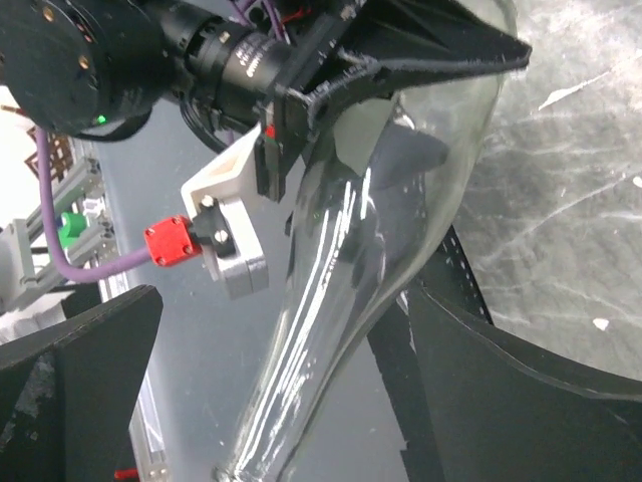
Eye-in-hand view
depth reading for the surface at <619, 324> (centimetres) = 32.8
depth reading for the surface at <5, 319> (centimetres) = 97.3
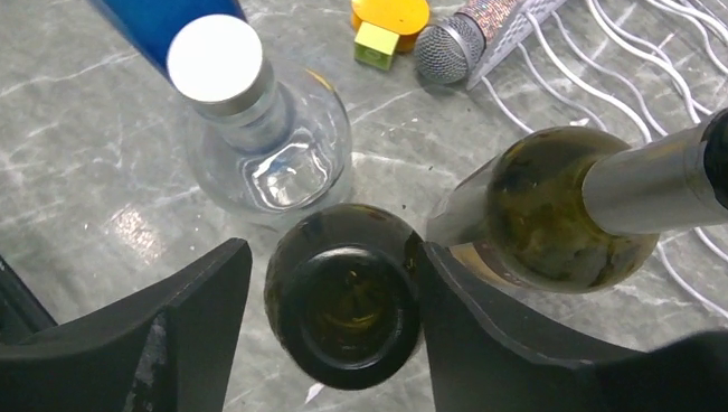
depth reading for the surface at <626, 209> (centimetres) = 15.4
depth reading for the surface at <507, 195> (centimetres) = 20.6
